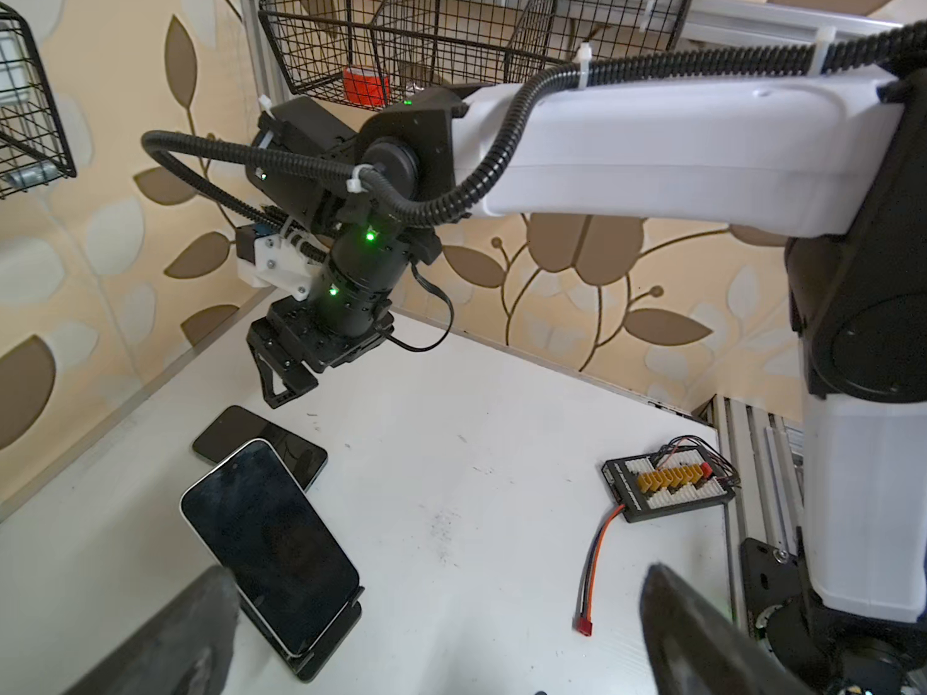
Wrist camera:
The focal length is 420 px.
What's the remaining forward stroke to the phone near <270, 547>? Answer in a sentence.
Ignoring sideways offset, the phone near <270, 547> is ahead of the fingertips along the gripper's axis by 15.5 centimetres.
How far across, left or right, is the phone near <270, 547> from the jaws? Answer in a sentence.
Lining my fingers up with the phone near <270, 547> takes a sideways move of 12.7 centimetres to the left.
